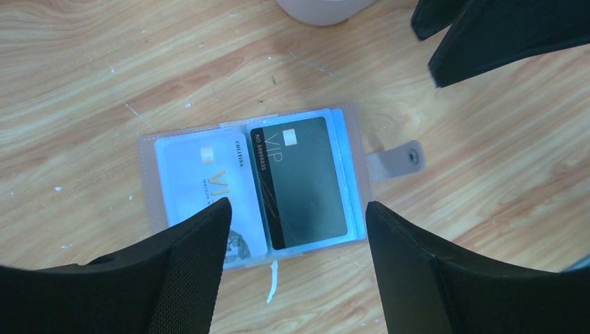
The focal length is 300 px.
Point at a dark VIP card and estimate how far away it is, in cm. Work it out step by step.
Location: (293, 156)
Opposite edges: (286, 123), (311, 242)
Apparent size = sqrt((311 - 286)^2 + (242 - 123)^2) = 122 px
Physical size ≈ 8.5 cm
Depth = focal length * physical size / apparent size = 300 * 8.5 / 122 = 20.9 cm
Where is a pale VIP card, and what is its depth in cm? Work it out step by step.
Location: (203, 158)
Opposite edges: (166, 208), (255, 190)
Apparent size = sqrt((255 - 166)^2 + (208 - 190)^2) = 91 px
Physical size ≈ 6.1 cm
Depth = focal length * physical size / apparent size = 300 * 6.1 / 91 = 20.1 cm
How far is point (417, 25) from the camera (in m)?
0.125
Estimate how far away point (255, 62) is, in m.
0.222
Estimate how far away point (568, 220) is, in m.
0.248
